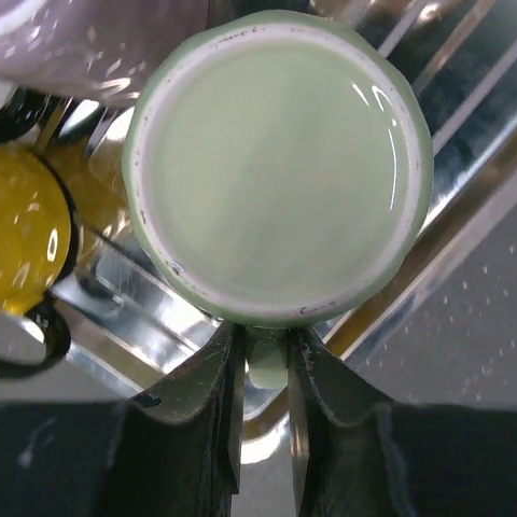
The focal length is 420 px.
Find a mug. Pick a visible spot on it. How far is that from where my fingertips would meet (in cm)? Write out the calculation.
Where the fingertips would meet: pixel (269, 319), depth: about 14.9 cm
Mug: pixel (278, 155), depth: about 10.1 cm
Forward = object depth - fingertip depth = 10.1 - 14.9 = -4.8 cm
Right of the fingertips: about 0.3 cm
Down from the fingertips: about -4.6 cm
Distance = sqrt(forward^2 + right^2 + down^2) = sqrt((-4.8)^2 + 0.3^2 + (-4.6)^2) = 6.7 cm
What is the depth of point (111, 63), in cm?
13.9
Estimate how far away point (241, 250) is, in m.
0.106
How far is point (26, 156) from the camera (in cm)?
19.9
